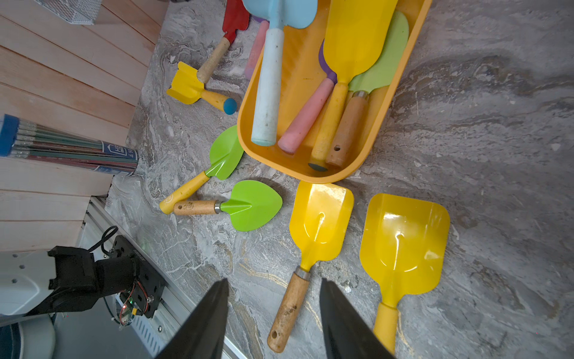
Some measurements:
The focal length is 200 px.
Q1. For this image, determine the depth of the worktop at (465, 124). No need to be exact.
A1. 8 inches

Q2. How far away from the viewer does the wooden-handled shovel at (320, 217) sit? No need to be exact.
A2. 10 inches

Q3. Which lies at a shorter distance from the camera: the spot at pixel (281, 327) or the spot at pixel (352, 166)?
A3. the spot at pixel (352, 166)

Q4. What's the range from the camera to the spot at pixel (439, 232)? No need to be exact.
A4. 7 inches

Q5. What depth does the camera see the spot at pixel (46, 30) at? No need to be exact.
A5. 17 inches

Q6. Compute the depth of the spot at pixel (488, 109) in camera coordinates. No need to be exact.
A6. 8 inches

